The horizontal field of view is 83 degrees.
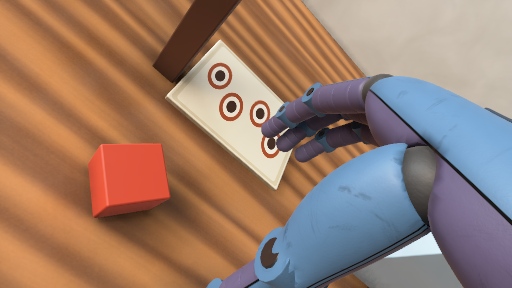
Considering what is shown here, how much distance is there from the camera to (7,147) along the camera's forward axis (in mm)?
231

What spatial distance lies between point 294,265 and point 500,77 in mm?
2721

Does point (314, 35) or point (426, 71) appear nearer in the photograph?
point (314, 35)

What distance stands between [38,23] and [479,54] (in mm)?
2570

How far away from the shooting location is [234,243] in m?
0.32

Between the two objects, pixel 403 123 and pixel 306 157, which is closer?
pixel 403 123

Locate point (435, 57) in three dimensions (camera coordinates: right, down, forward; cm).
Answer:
(133.6, -64.4, 217.6)

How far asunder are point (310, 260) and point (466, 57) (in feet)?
8.49

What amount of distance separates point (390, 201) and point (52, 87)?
0.30 m

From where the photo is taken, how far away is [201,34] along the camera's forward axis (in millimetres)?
285

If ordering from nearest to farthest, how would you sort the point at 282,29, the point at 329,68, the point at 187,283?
the point at 187,283 < the point at 282,29 < the point at 329,68

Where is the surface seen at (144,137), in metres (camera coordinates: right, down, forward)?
(-0.116, -0.007, 0.304)

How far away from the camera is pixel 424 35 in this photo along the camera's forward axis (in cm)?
210.0

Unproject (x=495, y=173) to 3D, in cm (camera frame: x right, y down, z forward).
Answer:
(5.2, 0.6, 6.3)

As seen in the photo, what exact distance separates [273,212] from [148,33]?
27.0 centimetres

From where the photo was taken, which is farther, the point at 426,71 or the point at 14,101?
the point at 426,71

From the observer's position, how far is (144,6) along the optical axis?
36.5cm

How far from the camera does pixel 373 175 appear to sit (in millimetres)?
82

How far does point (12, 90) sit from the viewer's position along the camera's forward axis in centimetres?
24.7

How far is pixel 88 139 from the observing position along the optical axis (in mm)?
270

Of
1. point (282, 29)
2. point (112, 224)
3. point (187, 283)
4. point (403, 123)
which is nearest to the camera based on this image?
point (403, 123)

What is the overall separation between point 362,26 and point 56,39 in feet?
7.57

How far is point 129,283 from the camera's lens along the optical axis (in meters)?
0.25
